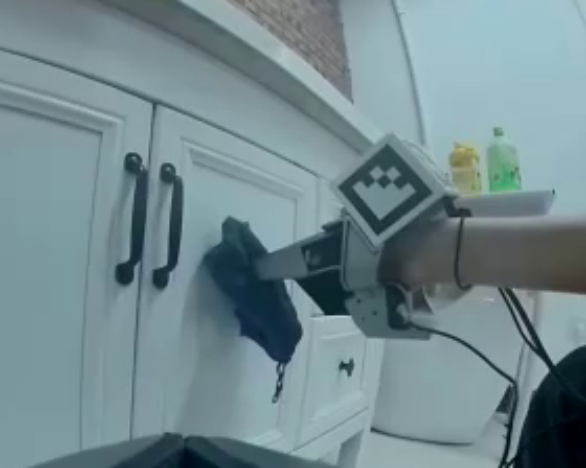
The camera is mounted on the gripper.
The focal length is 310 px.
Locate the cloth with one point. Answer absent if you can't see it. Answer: (252, 297)
